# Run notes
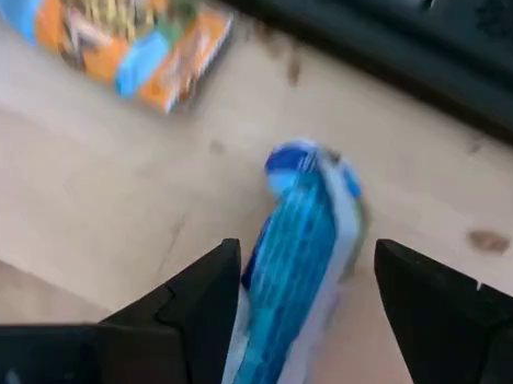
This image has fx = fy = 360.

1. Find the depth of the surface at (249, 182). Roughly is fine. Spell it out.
Twelve centimetres.
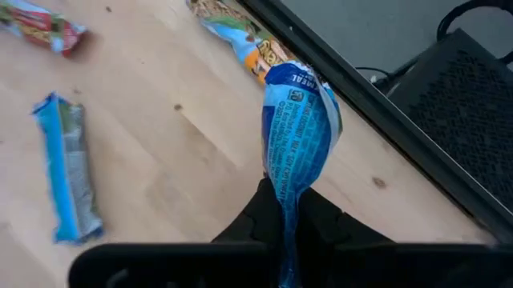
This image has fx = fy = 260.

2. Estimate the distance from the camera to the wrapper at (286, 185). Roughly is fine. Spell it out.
Eight centimetres.
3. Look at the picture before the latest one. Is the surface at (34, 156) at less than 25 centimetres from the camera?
Yes.
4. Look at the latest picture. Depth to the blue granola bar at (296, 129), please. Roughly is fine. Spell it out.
Eight centimetres.
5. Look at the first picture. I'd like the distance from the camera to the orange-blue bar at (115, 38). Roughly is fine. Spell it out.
Eleven centimetres.
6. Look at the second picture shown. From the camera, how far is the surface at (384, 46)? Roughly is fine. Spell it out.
One hundred ten centimetres.
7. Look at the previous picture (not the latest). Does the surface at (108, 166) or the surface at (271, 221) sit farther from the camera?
The surface at (108, 166).
